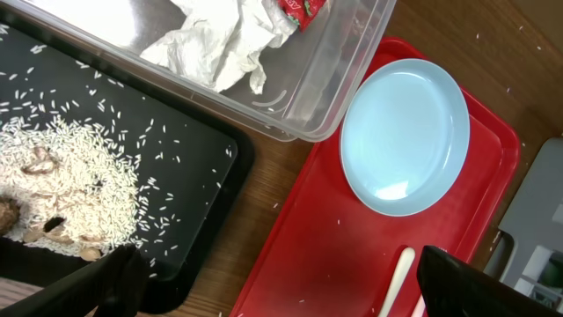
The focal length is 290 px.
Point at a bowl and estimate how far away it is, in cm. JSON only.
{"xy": [405, 129], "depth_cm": 35.3}
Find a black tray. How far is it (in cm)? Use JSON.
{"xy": [36, 267], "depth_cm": 25.1}
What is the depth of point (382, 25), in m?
0.211
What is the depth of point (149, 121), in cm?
26.6
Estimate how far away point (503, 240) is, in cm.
43.6
